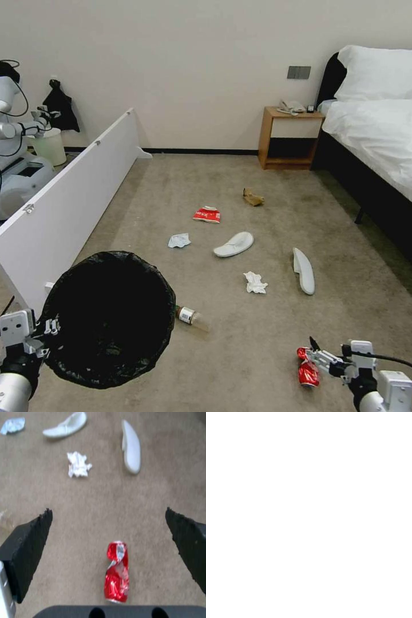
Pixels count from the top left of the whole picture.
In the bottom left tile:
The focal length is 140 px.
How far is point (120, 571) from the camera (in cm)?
35.2
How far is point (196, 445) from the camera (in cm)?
68.1
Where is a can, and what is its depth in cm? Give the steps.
Location: (117, 572)
Edges: (106, 570), (128, 572)
Size in pixels = √((128 − 106)² + (572 − 570)²) = 22 px
Physical size ≈ 5.8 cm
Depth = focal length × physical size ÷ size in pixels = 140 × 5.8 ÷ 22 = 36.9 cm
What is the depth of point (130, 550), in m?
0.435
